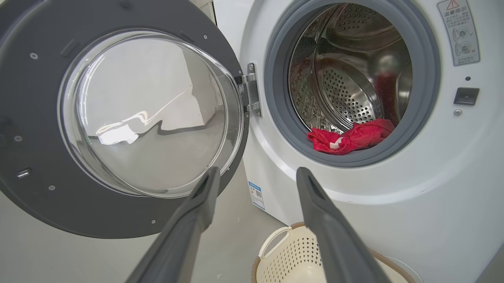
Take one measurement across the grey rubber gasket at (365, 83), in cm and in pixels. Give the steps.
True size ≈ 32.7 cm
Edges: (264, 83), (439, 83)
Size in the image = 439 - 264 = 175 px
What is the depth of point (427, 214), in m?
0.314
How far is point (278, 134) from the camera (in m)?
0.525
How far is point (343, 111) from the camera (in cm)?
72.6
